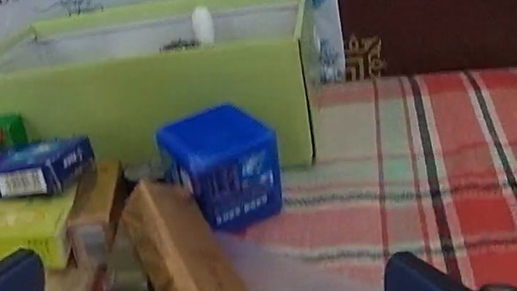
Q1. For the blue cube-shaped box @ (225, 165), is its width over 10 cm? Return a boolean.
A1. False

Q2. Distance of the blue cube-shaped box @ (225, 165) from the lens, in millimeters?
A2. 282 mm

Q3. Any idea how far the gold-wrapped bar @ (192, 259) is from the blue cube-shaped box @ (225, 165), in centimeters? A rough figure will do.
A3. 6 cm

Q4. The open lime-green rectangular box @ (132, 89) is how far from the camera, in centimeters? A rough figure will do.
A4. 34 cm

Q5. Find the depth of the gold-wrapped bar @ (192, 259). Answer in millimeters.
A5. 237 mm

